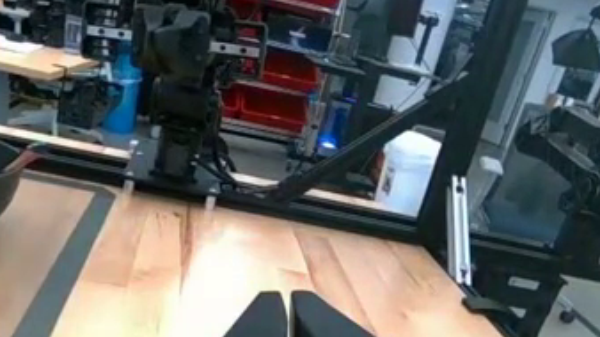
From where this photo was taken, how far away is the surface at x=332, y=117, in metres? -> 4.220 m
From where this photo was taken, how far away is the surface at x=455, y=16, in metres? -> 4.518 m
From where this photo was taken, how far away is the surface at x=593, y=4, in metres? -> 4.651 m
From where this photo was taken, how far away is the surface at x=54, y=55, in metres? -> 2.179 m
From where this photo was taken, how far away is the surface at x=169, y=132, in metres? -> 0.729 m
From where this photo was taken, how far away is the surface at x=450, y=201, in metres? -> 0.796 m
